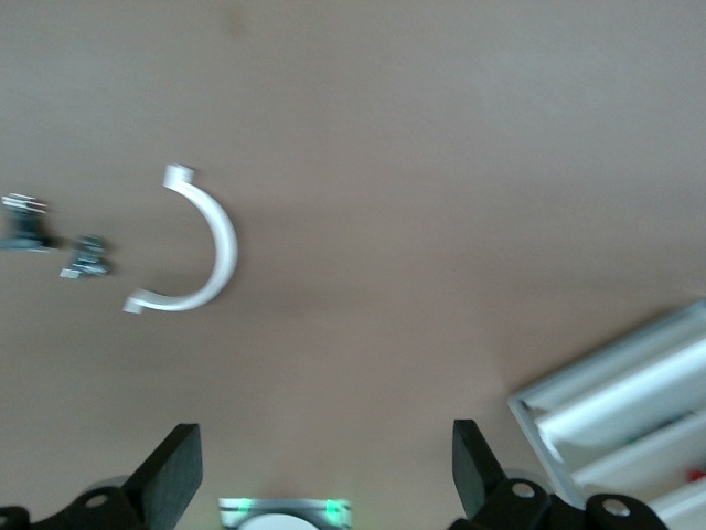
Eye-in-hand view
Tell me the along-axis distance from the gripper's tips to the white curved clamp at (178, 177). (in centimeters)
33.4 centimeters more.
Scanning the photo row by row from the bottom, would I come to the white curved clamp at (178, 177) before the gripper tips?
No.
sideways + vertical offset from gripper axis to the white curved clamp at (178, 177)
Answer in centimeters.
You'd move 19.3 centimeters to the left and 13.9 centimeters up.
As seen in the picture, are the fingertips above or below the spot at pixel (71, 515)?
In the picture, the fingertips are above the spot at pixel (71, 515).
